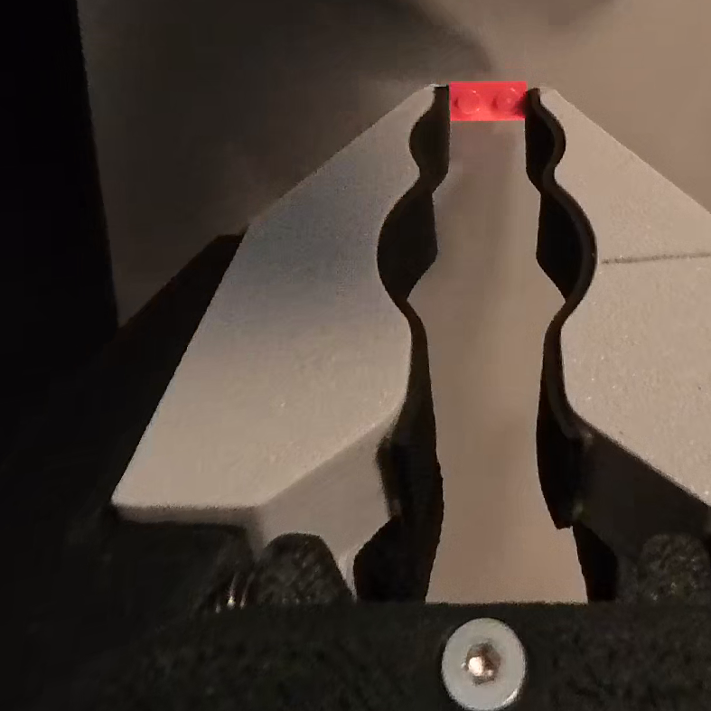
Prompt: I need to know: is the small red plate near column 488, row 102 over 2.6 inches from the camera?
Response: Yes

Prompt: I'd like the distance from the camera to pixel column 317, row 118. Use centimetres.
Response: Around 15.4 centimetres

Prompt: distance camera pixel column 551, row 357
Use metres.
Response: Around 0.079 metres

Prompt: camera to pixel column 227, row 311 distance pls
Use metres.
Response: Around 0.090 metres

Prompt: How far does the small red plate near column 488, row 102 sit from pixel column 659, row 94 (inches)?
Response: Around 1.7 inches

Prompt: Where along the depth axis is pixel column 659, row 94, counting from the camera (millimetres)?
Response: Around 144 millimetres

